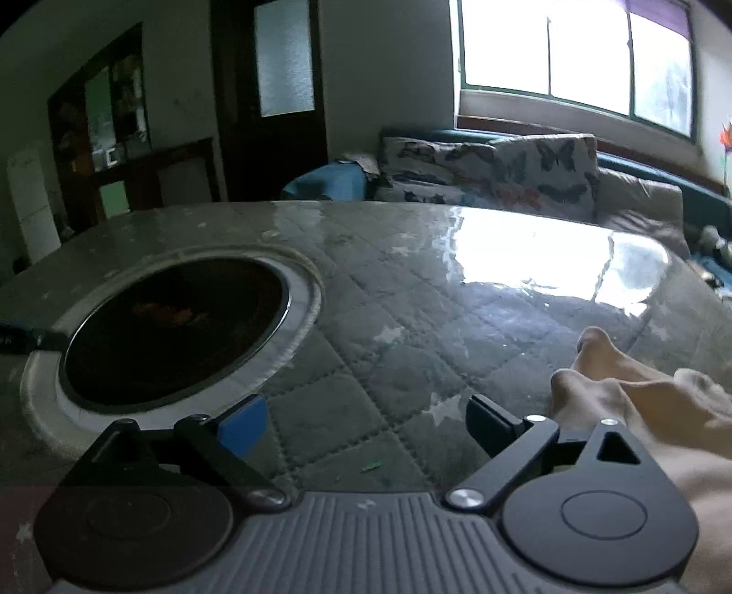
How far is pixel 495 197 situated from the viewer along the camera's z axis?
4.881ft

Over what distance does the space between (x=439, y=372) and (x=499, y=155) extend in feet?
5.276

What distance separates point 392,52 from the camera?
58.21 inches

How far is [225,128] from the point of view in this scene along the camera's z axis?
2.012 meters

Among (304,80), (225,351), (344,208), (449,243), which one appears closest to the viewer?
(225,351)

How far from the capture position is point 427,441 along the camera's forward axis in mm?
160

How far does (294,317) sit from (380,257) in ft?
0.389

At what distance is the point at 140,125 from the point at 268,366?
3536 millimetres

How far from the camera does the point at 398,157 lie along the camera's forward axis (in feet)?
5.240

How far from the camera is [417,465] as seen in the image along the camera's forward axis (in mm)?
148

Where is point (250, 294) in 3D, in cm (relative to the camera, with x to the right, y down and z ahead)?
(-10.5, -2.4, 30.2)

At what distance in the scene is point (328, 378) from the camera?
201 millimetres

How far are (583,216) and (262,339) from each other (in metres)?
1.714

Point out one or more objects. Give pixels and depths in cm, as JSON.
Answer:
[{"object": "grey quilted star-print table cover", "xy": [389, 320], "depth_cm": 24.9}, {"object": "beige garment", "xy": [641, 402], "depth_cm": 13.6}]

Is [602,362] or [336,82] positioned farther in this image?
[336,82]

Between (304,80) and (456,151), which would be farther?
(304,80)

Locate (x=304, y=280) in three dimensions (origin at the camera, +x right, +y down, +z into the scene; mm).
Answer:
(-57, -37, 316)

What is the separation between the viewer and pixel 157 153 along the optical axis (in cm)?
165.0
